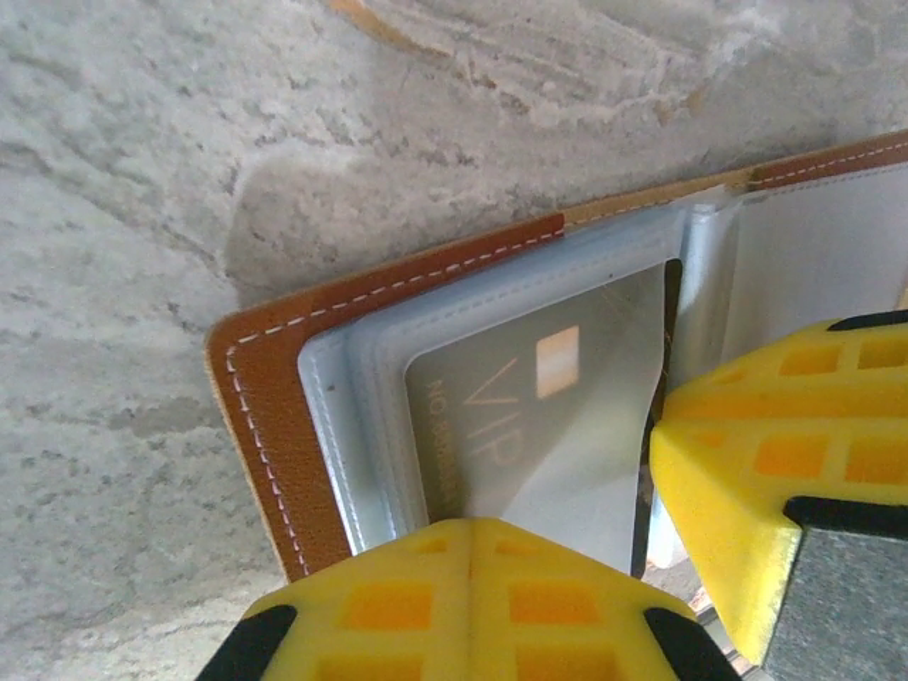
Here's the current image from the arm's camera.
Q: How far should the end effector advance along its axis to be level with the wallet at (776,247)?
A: Approx. 4.9 centimeters.
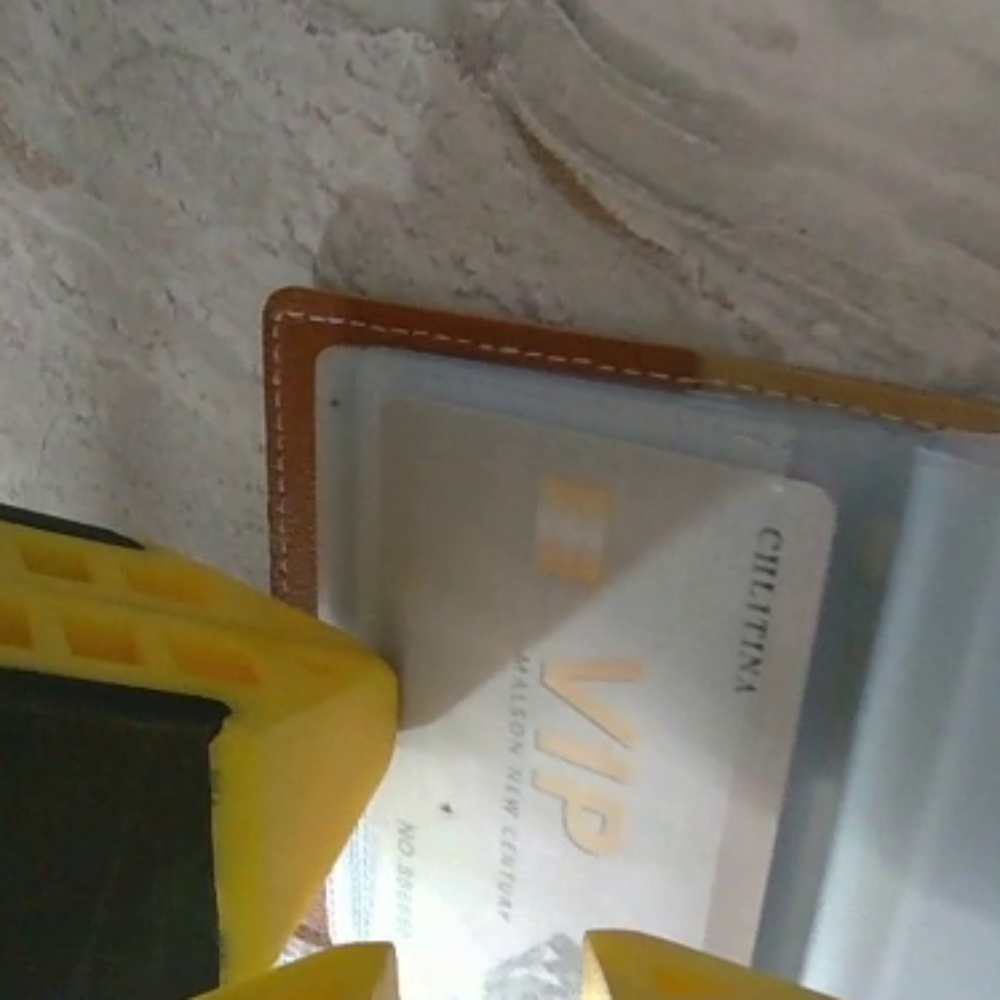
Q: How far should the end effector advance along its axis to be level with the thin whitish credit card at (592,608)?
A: Approx. 3.4 centimeters.
